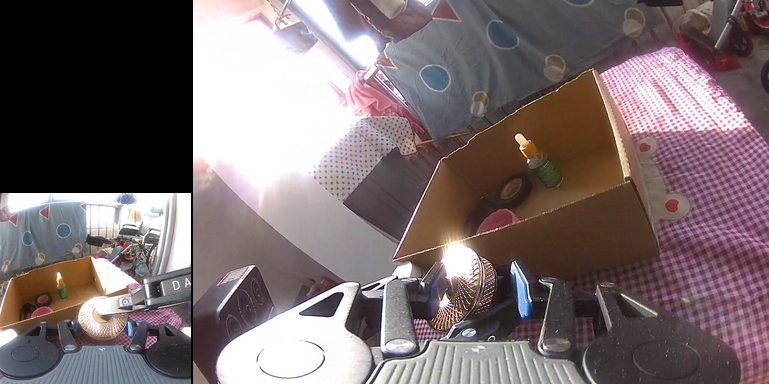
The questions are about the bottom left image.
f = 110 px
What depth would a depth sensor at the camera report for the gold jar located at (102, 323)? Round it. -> 11 centimetres
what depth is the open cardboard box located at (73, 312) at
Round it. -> 20 centimetres
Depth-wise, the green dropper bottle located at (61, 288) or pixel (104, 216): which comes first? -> The green dropper bottle located at (61, 288)
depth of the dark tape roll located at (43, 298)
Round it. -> 34 centimetres
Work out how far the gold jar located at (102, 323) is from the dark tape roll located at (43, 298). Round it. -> 30 centimetres
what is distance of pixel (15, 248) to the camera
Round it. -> 109 centimetres
